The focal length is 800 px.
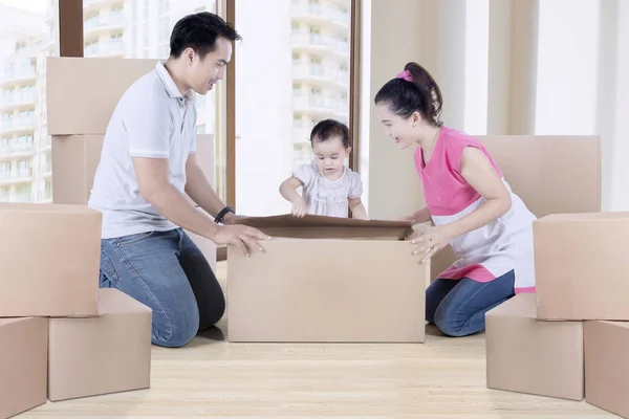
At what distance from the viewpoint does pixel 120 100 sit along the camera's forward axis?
226 cm

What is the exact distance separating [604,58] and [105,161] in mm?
2009

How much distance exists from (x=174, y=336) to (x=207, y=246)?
0.79 metres

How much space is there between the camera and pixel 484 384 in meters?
1.79

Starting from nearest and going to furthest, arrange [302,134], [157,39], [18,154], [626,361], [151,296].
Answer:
[626,361] < [151,296] < [18,154] < [157,39] < [302,134]

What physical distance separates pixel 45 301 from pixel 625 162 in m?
2.24

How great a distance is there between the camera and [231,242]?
2043 mm

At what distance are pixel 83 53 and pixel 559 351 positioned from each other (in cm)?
199

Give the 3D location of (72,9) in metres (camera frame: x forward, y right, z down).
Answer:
(2.81, -0.85, -0.70)

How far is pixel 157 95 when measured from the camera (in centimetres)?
202

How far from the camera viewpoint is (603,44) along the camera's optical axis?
3123 mm

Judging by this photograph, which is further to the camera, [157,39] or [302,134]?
[302,134]

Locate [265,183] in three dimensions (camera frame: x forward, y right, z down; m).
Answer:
(3.96, -0.24, -0.13)

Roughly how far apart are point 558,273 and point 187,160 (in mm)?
1189

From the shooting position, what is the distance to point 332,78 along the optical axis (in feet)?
13.7

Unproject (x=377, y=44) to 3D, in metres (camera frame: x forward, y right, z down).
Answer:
(3.89, 0.31, -0.80)

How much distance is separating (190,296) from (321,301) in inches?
13.7

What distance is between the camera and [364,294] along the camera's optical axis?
2.13 m

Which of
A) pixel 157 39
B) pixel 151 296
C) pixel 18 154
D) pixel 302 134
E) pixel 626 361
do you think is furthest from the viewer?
pixel 302 134

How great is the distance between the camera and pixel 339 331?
7.06 ft

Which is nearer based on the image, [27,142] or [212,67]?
[212,67]

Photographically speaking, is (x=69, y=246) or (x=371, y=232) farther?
(x=371, y=232)

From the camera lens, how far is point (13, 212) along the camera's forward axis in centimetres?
154
